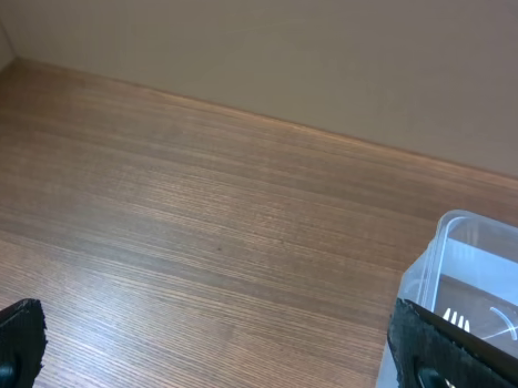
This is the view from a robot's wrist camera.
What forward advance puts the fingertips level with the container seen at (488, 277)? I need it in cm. 19.0 centimetres.
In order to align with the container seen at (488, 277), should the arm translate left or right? Right.
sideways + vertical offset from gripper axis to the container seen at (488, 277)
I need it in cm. Right 25.0 centimetres, down 14.7 centimetres.
